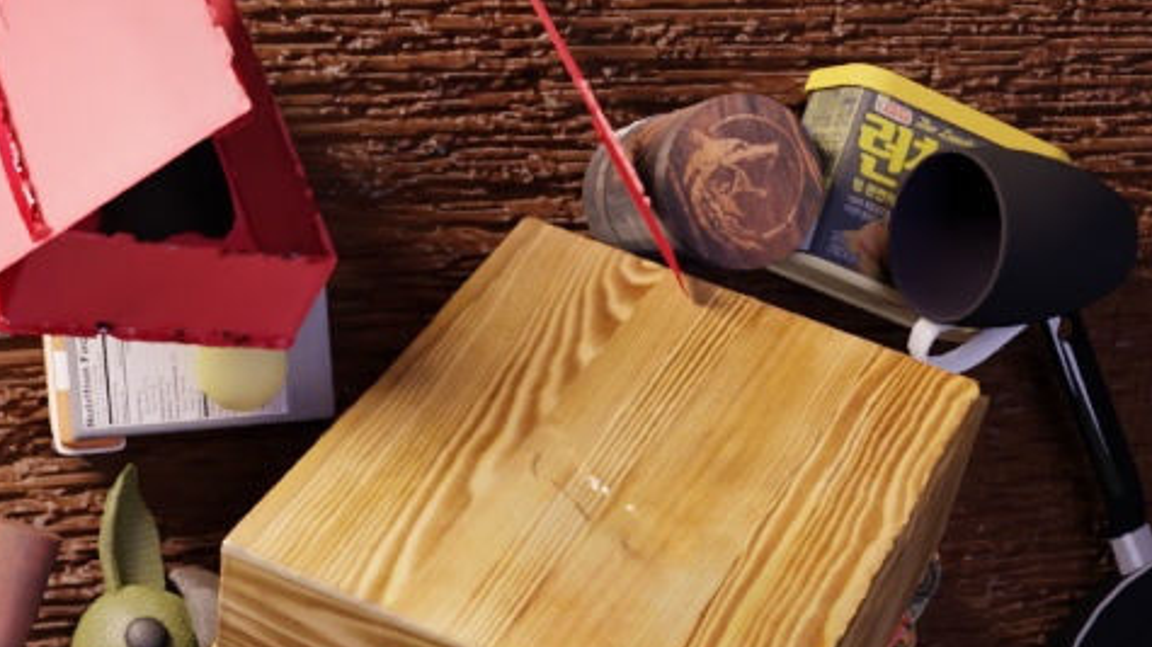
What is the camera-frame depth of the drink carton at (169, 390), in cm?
101.8
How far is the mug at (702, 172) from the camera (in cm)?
106.7
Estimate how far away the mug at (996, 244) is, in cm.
106.8
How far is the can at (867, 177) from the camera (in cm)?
112.2
